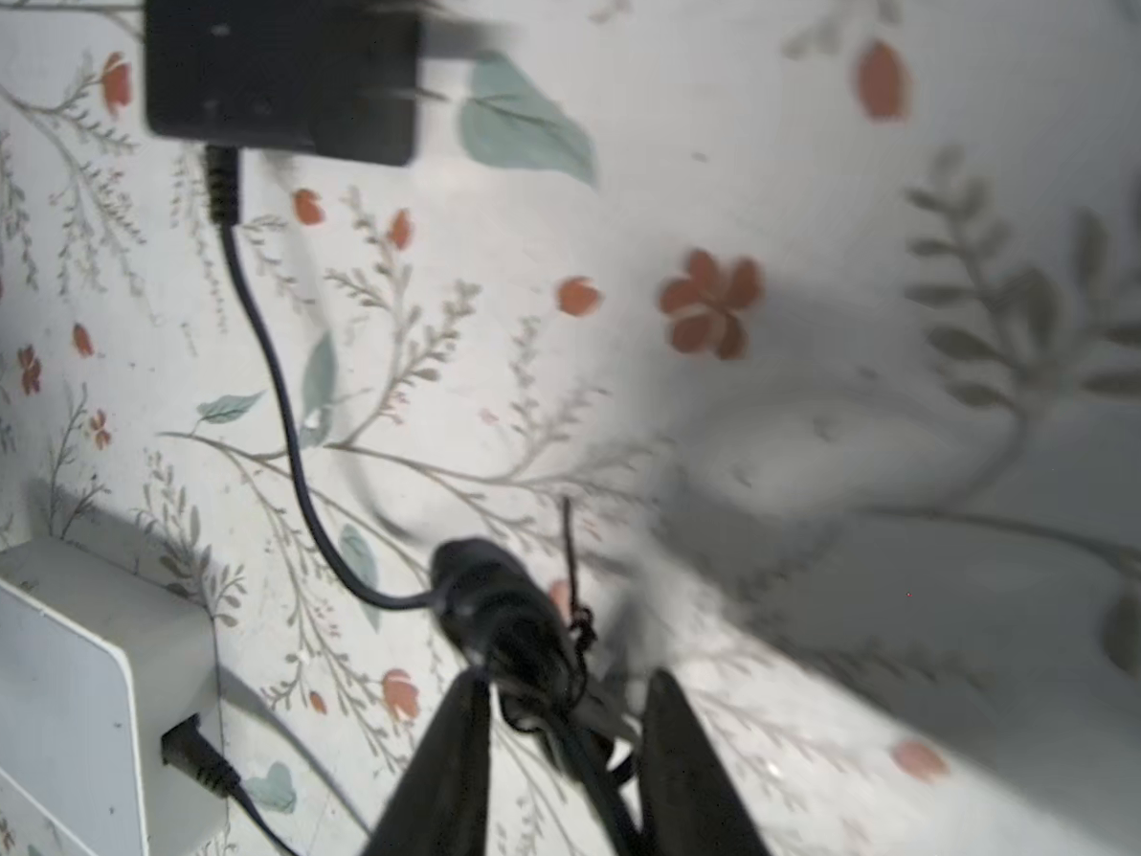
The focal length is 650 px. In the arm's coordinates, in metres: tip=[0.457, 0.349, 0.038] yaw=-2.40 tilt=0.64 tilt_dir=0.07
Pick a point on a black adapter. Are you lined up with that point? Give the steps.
Black adapter: at (280, 41)
Spot straight below the gripper: (627, 626)
Gap right in the picture ≈ -0.050 m
Gap up in the picture ≈ 0.096 m
Picture right, in the arm's axes = (cos(yaw), sin(yaw)) = (cos(-2.40), sin(-2.40)) = (-0.737, -0.675)
Picture up, in the arm's axes = (-sin(yaw), cos(yaw)) = (0.675, -0.737)
Move = gap right × picture right + gap up × picture up = -0.050 × (-0.737, -0.675) + 0.096 × (0.675, -0.737) = (0.102, -0.037) m
Goal = tip + move = (0.457, 0.349) + (0.102, -0.037) = (0.559, 0.312) m
Length of the move = √(0.102² + (-0.037)²) = 0.109 m
Lined up (within 0.02 m)? 0.109 ≥ 0.02, so no
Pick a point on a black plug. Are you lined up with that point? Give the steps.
Black plug: at (185, 747)
Spot straight below the gripper: (627, 626)
Gap right in the picture ≈ -0.126 m
Gap up in the picture ≈ -0.059 m
Picture right, in the arm's axes = (cos(yaw), sin(yaw)) = (cos(-2.40), sin(-2.40)) = (-0.737, -0.675)
Picture up, in the arm's axes = (-sin(yaw), cos(yaw)) = (0.675, -0.737)
Move = gap right × picture right + gap up × picture up = -0.126 × (-0.737, -0.675) + (-0.059) × (0.675, -0.737) = (0.053, 0.129) m
Goal = tip + move = (0.457, 0.349) + (0.053, 0.129) = (0.510, 0.478) m
Length of the move = √(0.053² + 0.129²) = 0.139 m
Lined up (within 0.02 m)? 0.139 ≥ 0.02, so no
